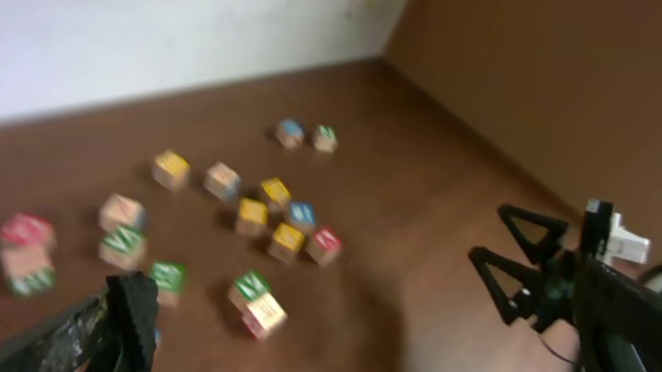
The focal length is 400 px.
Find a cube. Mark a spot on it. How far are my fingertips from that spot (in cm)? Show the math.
Where the fingertips would meet: at (347, 292), depth ≈ 9.5 cm
Cube: at (171, 168), depth ≈ 52.9 cm
Ahead = object depth - fingertip depth = 52.9 - 9.5 = 43.4 cm
Right of the fingertips ≈ -23.7 cm
Down from the fingertips ≈ -1.1 cm
Distance = √(ahead² + right² + down²) = √(43.4² + (-23.7)² + (-1.1)²) = 49.5 cm
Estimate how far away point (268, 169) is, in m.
0.643
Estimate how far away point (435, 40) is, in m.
1.042
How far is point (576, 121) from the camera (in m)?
0.875
